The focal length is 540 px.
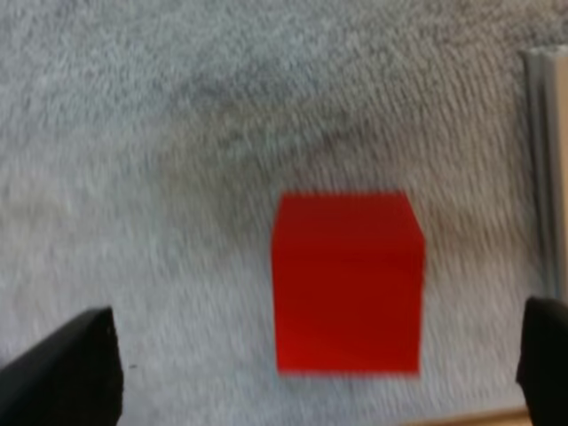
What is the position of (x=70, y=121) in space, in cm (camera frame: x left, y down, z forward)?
(6.7, -3.1, 16.6)

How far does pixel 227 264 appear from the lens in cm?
18.2

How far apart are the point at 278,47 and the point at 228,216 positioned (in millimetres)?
55

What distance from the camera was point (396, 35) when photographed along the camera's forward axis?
0.15 metres

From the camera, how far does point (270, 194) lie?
172 millimetres

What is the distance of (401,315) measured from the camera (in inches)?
5.16

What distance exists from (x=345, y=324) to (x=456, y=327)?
0.07 meters

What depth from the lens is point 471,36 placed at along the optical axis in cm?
15.4

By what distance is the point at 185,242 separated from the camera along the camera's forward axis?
18.0 centimetres

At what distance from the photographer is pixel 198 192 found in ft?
0.57

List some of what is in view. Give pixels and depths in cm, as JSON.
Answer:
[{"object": "red cube", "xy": [346, 280], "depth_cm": 12.9}]

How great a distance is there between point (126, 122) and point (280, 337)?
8.2 cm

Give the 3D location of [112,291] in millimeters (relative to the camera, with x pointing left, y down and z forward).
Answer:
(62, 24, 188)

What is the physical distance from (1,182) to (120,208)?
1.50 inches

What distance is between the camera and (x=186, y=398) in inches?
8.03

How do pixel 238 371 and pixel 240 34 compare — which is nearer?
pixel 240 34

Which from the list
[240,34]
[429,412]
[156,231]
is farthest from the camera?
[429,412]

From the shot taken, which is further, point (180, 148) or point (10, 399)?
point (180, 148)
